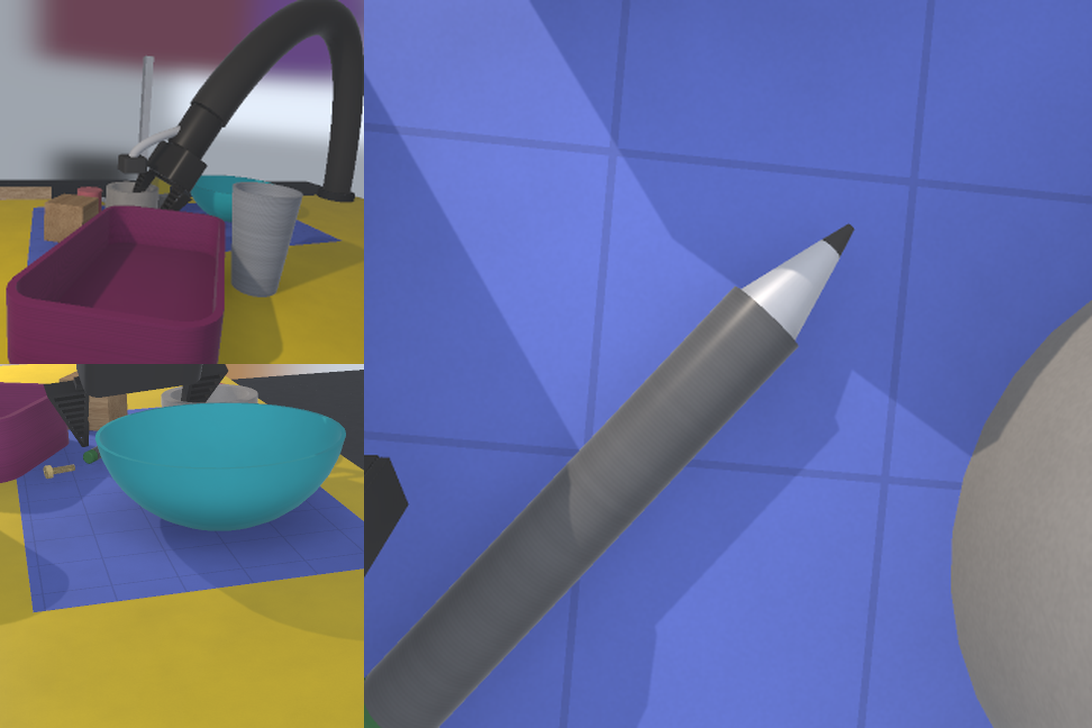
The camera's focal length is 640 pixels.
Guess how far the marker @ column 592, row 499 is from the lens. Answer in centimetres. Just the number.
7.8
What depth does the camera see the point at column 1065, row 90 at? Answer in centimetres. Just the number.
8.9
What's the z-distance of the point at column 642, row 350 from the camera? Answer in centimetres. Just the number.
8.9
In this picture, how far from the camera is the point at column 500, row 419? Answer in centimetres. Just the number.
8.9
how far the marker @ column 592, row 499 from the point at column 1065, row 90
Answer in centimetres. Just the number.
8.5
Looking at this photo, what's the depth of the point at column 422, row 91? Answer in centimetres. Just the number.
8.8
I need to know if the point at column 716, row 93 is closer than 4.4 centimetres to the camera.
no
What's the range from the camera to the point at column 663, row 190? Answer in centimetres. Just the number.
8.8
